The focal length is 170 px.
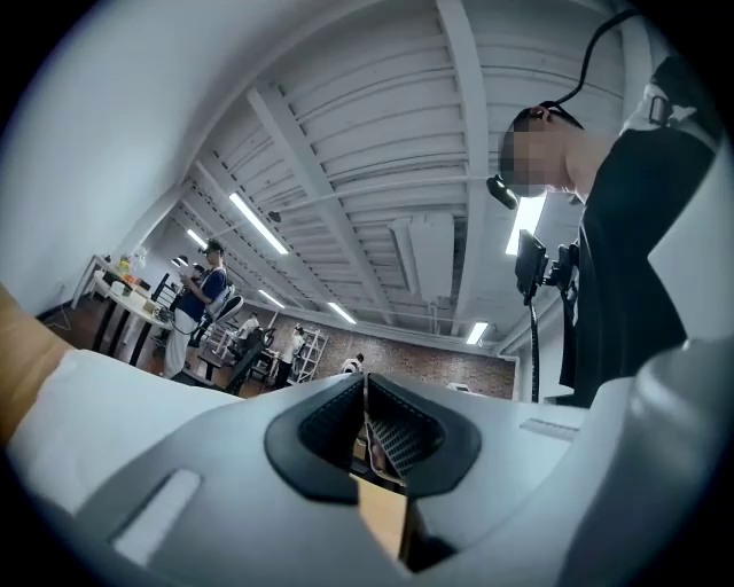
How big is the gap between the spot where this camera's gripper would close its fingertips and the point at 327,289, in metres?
4.96

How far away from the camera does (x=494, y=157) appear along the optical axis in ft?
3.80

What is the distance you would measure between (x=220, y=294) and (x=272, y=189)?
1.86 metres

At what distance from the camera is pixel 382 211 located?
2198mm

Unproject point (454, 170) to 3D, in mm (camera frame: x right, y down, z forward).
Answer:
(904, -1223, 1437)

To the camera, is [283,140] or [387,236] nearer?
[283,140]

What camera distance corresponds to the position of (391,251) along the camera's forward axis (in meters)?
2.84

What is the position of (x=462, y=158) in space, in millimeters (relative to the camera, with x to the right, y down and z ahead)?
(938, -1276, 1304)

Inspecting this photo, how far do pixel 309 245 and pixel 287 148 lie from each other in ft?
6.99

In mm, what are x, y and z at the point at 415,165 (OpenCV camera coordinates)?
(521, -1304, 1541)

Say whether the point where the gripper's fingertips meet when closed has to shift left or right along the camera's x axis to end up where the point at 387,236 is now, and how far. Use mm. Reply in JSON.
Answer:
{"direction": "right", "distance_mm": 318}

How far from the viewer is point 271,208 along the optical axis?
273.3 cm

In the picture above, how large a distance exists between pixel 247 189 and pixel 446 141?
3.12m

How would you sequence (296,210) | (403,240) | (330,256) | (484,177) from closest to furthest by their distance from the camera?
(484,177) < (403,240) < (296,210) < (330,256)

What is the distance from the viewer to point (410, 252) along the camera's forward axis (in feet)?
7.43

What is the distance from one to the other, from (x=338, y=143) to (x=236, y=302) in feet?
6.90

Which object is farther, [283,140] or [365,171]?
[365,171]

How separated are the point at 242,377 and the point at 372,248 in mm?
2533

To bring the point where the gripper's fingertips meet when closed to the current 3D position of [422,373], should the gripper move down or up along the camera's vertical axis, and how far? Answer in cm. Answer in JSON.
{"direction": "down", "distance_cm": 220.4}

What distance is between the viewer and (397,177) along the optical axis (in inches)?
67.68

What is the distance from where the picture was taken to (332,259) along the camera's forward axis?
3.63 metres

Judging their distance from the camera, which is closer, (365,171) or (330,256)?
(365,171)

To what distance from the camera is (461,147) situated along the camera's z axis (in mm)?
1218

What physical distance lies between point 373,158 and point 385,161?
14.1 centimetres

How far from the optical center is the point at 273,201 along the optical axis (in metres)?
2.58

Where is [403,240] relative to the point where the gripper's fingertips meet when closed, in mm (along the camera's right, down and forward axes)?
(459, -682, 1982)

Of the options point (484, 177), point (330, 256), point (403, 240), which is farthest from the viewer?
point (330, 256)
